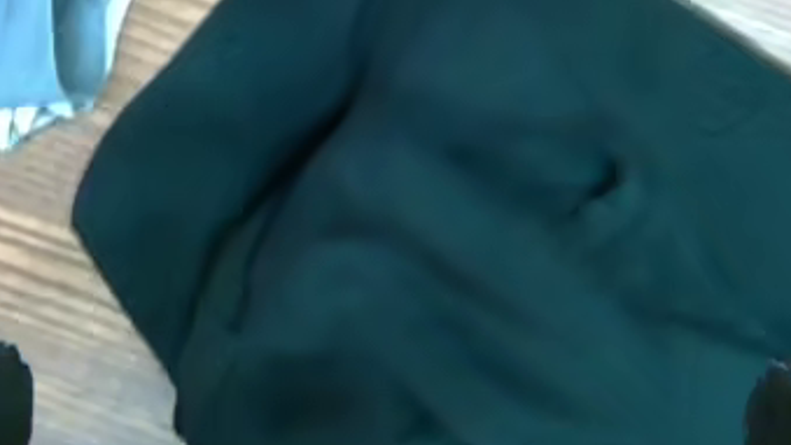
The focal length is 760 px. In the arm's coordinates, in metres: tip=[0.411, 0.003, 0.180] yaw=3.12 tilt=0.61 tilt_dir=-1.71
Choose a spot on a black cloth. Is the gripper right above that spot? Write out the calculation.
Black cloth: at (477, 210)
Going straight down, the gripper lands at: (352, 282)
Offset right in the picture ≈ 0.047 m
Offset up in the picture ≈ 0.027 m
Picture right, in the arm's axes = (cos(yaw), sin(yaw)) = (cos(3.12), sin(3.12)) = (-1.000, 0.022)
Picture up, in the arm's axes = (-sin(yaw), cos(yaw)) = (-0.022, -1.000)
Move = offset right × picture right + offset up × picture up = 0.047 × (-1.000, 0.022) + 0.027 × (-0.022, -1.000) = (-0.048, -0.026) m
New position = tip + move = (0.411, 0.003) + (-0.048, -0.026) = (0.363, -0.023) m
Distance to move = √((-0.048)² + (-0.026)²) = 0.055 m
Lined up (within 0.02 m)? 0.055 ≥ 0.02, so no
